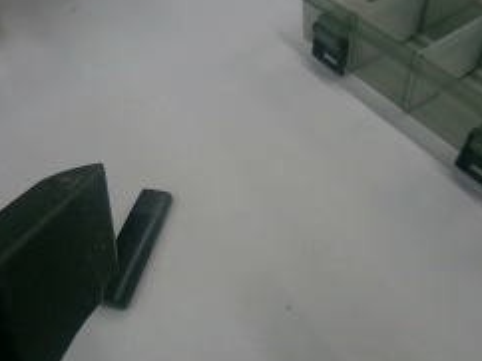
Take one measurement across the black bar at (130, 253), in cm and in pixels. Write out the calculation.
Physical span ≈ 6.1 cm
Edges: (108, 307), (157, 191)
Span in the image = √((157 - 108)² + (307 - 191)²) = 126 px
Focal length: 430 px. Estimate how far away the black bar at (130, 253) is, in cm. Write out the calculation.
Depth = focal length × physical span / span in the image = 430 × 6.1 / 126 = 20.8 cm
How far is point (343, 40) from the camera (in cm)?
25.3
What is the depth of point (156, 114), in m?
0.26
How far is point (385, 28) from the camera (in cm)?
26.7
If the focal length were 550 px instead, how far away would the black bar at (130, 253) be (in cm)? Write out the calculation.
Depth = focal length × physical span / span in the image = 550 × 6.1 / 126 = 26.6 cm
